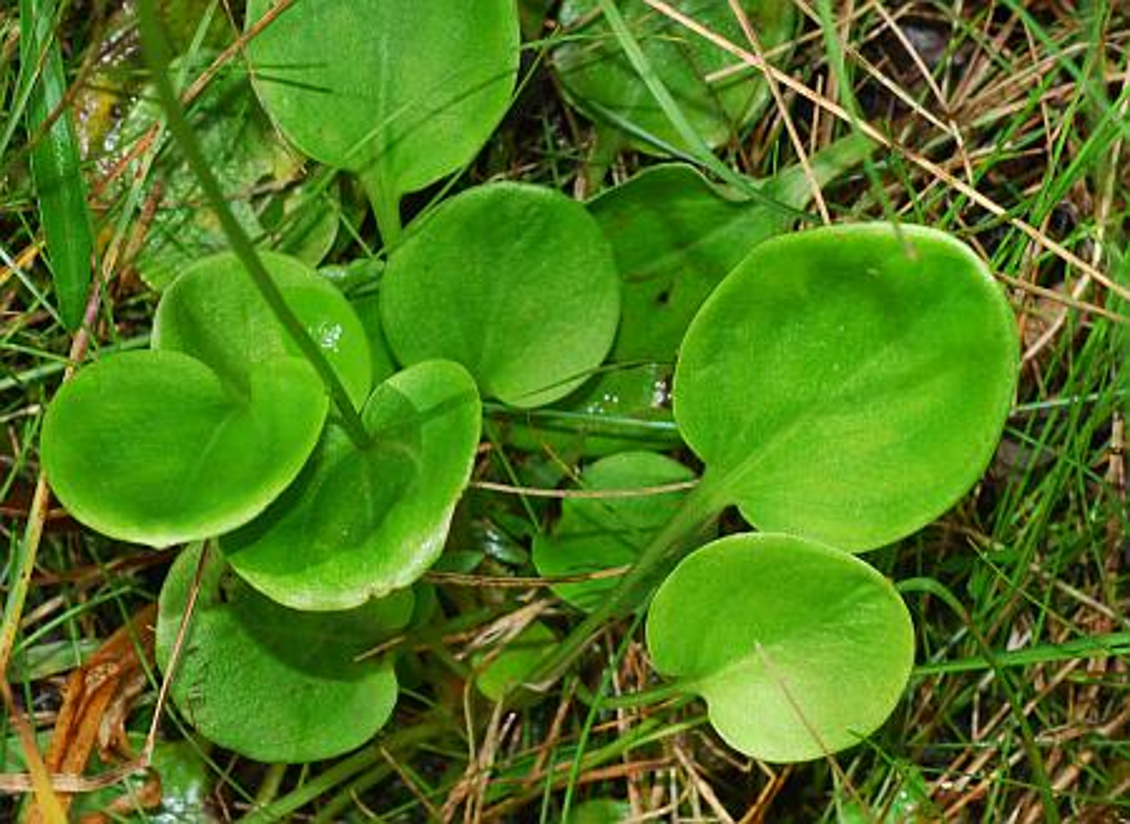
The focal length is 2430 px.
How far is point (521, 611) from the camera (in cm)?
30.6
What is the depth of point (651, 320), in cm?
30.2
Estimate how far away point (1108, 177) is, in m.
0.307
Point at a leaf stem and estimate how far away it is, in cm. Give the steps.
Position in the image: (634, 581)
Edges: (533, 689), (716, 486)
Span in the image = √((716 − 533)² + (689 − 486)²) = 273 px
Physical span ≈ 3.2 cm
Distance from the camera = focal length × physical span / span in the image = 2430 × 3.2 / 273 = 28.5 cm
